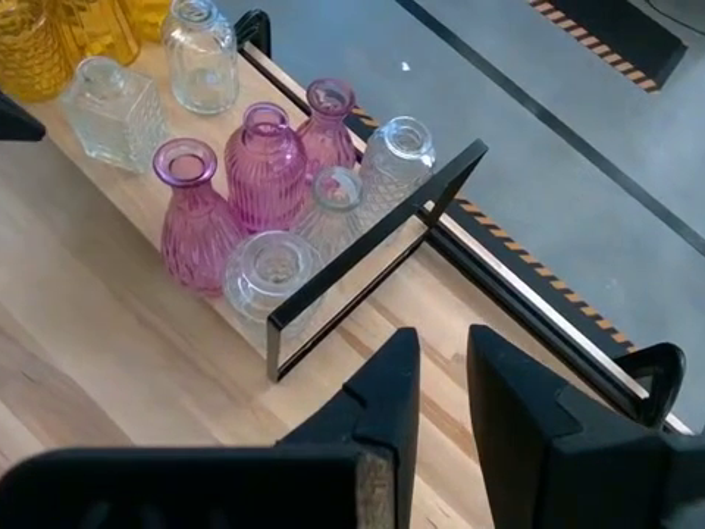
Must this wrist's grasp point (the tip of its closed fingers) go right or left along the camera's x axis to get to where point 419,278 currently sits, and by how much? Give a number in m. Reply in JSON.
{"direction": "right", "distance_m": 0.049}

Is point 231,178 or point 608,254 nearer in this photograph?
point 231,178

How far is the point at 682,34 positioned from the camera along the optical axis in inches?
87.58

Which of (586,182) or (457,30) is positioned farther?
(457,30)

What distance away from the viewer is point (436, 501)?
0.407 meters

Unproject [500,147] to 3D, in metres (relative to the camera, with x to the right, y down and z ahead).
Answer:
(0.550, -0.434, 1.724)

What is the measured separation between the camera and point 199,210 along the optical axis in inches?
12.77

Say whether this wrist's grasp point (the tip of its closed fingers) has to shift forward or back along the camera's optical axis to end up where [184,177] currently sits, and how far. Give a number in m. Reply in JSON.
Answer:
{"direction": "forward", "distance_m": 0.182}

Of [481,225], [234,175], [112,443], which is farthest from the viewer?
[481,225]

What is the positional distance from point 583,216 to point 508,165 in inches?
13.02

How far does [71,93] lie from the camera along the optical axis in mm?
386

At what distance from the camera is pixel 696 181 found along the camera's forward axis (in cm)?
183.2

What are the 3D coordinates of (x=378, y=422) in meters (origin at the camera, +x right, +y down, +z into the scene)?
(0.004, 0.021, 0.063)

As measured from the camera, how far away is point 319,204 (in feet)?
1.088

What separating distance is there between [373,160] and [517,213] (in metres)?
1.387

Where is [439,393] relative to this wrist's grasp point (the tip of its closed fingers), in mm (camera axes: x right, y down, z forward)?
(62, 103, 339)

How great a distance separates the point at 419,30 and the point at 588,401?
6.890 feet

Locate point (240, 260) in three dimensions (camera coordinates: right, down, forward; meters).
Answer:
(-0.073, -0.002, 0.321)

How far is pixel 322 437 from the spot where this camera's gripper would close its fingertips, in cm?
5.3

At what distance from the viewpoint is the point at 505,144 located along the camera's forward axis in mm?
1737

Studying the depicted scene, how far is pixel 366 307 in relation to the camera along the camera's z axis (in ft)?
1.541

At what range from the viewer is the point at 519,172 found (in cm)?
169.2

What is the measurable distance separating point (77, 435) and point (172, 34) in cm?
33.3

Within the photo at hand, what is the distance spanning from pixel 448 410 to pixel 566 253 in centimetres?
132.0

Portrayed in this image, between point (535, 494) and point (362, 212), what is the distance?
32.2 centimetres

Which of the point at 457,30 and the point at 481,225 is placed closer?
the point at 481,225

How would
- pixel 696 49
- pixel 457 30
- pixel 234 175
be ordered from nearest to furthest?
pixel 234 175 → pixel 457 30 → pixel 696 49
